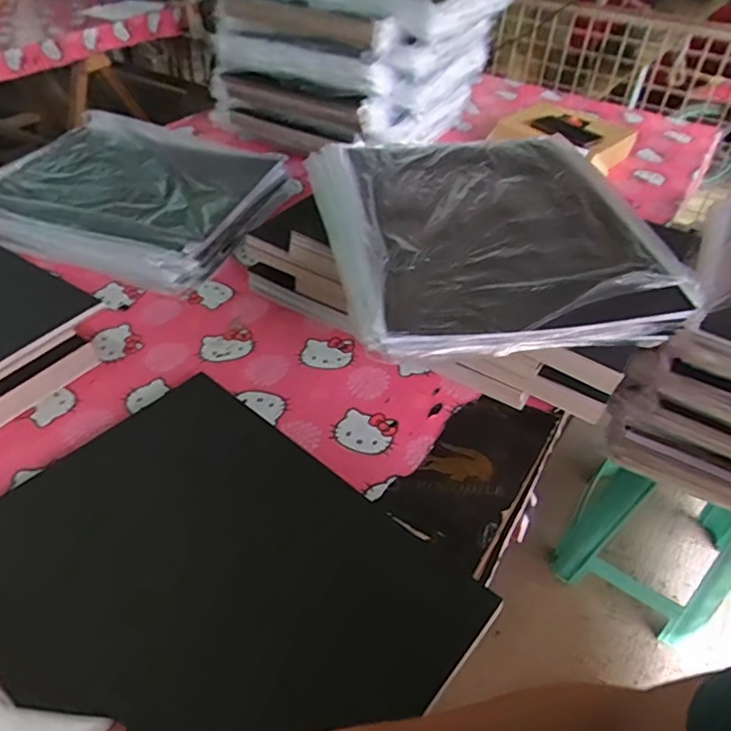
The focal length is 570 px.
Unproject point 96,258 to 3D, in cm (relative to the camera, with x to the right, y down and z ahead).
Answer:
(-48.4, -19.3, 103.0)

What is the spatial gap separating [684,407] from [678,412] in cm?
1.7

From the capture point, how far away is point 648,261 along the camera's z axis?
0.772 m

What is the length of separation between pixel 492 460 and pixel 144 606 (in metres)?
0.446

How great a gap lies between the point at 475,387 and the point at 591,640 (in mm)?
1036

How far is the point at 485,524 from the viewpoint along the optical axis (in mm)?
691

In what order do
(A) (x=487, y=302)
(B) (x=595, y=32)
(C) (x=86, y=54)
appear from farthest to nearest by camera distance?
(C) (x=86, y=54) > (B) (x=595, y=32) > (A) (x=487, y=302)

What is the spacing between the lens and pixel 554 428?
0.829 m

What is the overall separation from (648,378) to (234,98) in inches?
45.38

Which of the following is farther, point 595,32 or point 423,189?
point 595,32

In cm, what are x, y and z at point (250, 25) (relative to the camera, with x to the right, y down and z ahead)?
(-25.8, -76.2, 128.5)

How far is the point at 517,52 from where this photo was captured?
2.162 metres

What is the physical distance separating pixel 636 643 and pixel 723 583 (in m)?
0.282

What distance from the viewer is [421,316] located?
2.283 ft

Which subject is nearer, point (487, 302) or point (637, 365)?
point (487, 302)

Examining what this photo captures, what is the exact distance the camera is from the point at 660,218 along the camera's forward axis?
4.387 feet

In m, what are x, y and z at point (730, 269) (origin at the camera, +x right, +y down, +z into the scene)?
(0.798, -0.211, 1.252)

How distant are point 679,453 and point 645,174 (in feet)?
2.870

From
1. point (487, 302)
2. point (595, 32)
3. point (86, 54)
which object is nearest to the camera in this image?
point (487, 302)

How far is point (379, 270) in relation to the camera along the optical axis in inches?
29.21

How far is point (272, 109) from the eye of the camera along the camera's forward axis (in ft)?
4.508

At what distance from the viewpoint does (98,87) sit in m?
2.487

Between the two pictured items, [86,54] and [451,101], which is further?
[86,54]
